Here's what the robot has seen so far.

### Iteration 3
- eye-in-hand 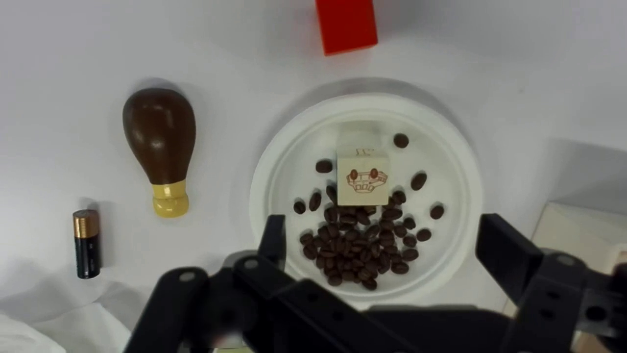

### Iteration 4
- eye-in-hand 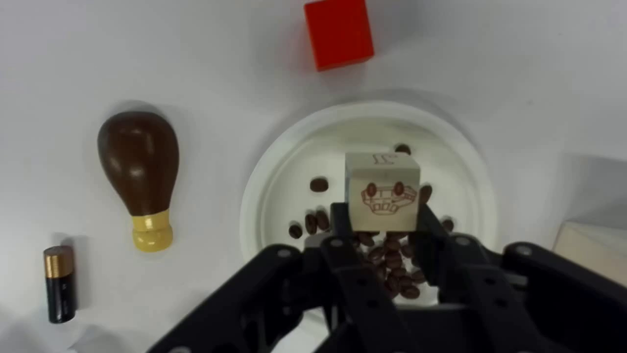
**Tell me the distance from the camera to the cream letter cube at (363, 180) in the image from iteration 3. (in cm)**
20.7

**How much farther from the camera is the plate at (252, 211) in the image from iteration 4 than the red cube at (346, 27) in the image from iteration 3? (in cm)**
3.0

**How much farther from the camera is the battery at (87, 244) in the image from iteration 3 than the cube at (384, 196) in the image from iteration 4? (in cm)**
9.6

